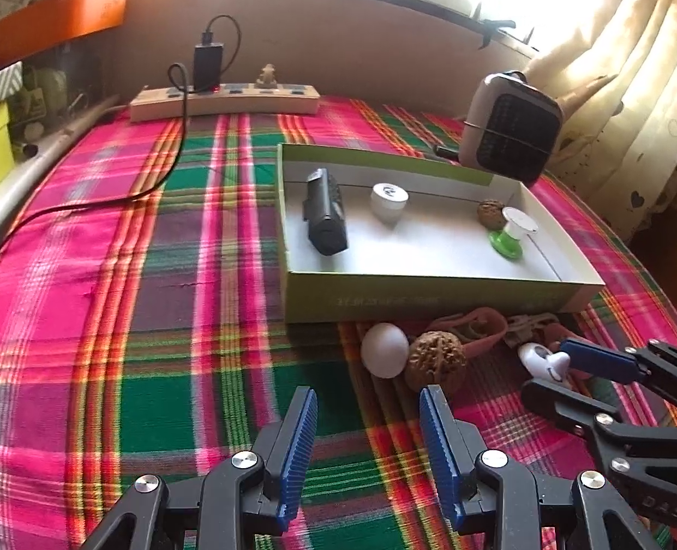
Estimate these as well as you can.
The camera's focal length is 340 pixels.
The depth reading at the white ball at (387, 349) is 5.7 inches.
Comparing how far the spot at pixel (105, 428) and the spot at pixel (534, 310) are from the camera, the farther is the spot at pixel (534, 310).
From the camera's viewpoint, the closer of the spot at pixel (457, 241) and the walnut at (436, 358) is the walnut at (436, 358).
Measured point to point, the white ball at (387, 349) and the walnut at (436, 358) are 0.9 inches apart.
